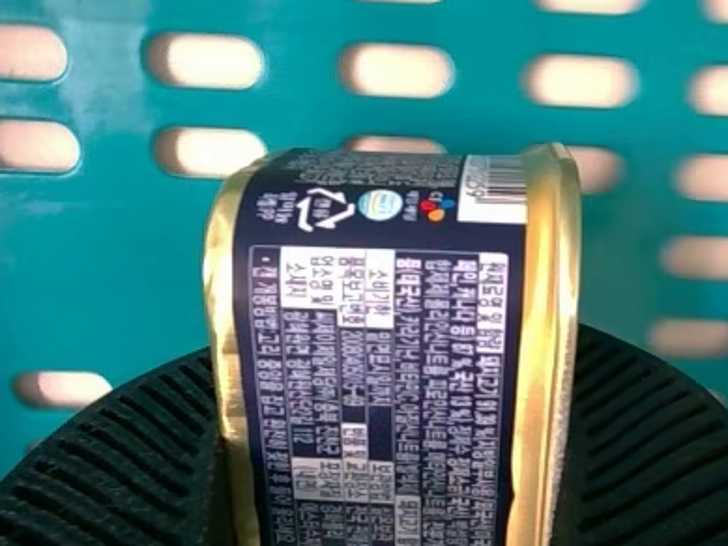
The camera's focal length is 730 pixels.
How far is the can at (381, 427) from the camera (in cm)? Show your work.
Physical size ≈ 4.8 cm
Edges: (221, 427), (566, 427)
Apparent size = 566 - 221 = 345 px
Distance from the camera = focal length * physical size / apparent size = 730 * 4.8 / 345 = 10.2 cm
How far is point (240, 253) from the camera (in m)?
0.093
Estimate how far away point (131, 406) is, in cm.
10.9
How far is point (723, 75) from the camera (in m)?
0.154
